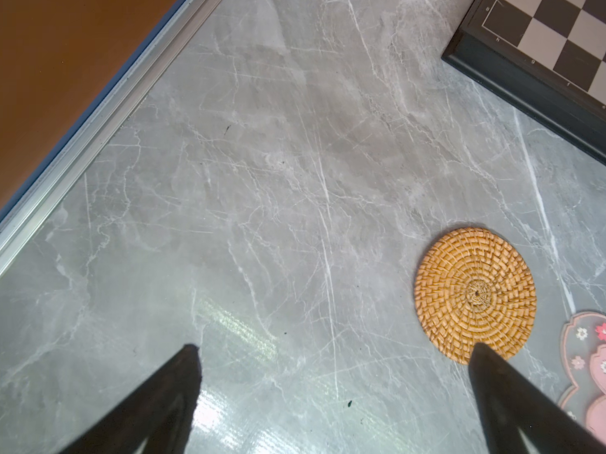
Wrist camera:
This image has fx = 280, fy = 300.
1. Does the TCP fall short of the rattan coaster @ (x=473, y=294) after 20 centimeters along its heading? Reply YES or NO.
NO
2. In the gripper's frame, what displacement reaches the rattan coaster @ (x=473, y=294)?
121 millimeters right; 85 millimeters down; 117 millimeters forward
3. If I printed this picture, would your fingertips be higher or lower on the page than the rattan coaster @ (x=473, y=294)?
lower
